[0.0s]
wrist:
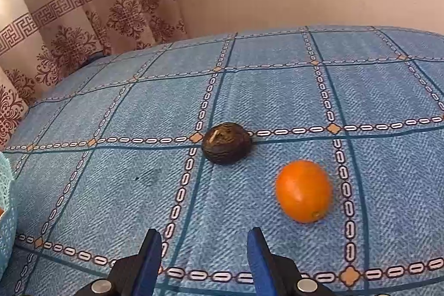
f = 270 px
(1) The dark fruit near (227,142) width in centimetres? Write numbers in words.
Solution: Four centimetres.
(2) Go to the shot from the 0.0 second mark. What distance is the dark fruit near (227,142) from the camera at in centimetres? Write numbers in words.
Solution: Twenty-one centimetres.
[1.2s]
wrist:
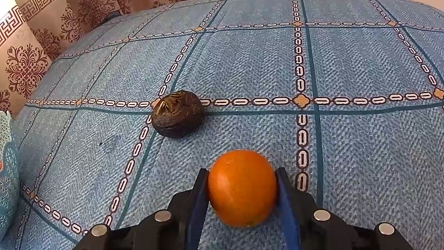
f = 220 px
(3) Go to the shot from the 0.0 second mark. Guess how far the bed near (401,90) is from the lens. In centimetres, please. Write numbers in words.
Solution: Twenty-one centimetres.
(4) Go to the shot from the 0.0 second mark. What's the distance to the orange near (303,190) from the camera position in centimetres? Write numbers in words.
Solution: Fifteen centimetres.
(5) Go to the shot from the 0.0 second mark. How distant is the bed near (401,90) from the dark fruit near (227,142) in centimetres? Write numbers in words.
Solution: Twenty centimetres.
